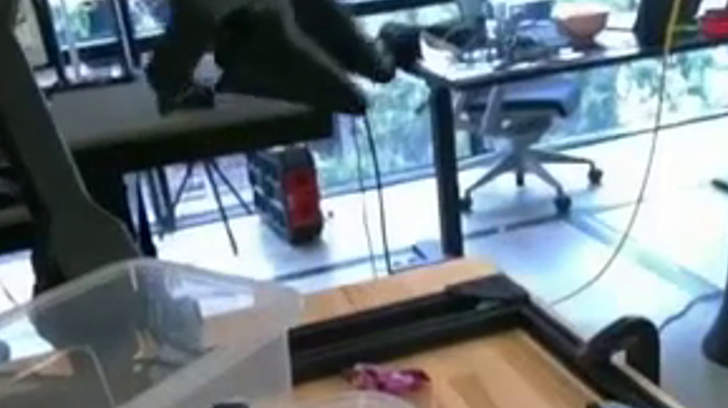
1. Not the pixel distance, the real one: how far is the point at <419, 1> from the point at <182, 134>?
Approx. 9.6 ft
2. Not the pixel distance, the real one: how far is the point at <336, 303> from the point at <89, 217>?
Approx. 1.0 ft
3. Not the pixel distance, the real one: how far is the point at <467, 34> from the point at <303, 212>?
Approx. 3.5 ft
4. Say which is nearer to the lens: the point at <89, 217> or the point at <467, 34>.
The point at <89, 217>
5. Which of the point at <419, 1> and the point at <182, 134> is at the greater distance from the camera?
The point at <419, 1>
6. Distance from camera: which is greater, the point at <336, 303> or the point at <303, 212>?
The point at <303, 212>
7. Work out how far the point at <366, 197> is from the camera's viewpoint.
Approx. 12.2 ft
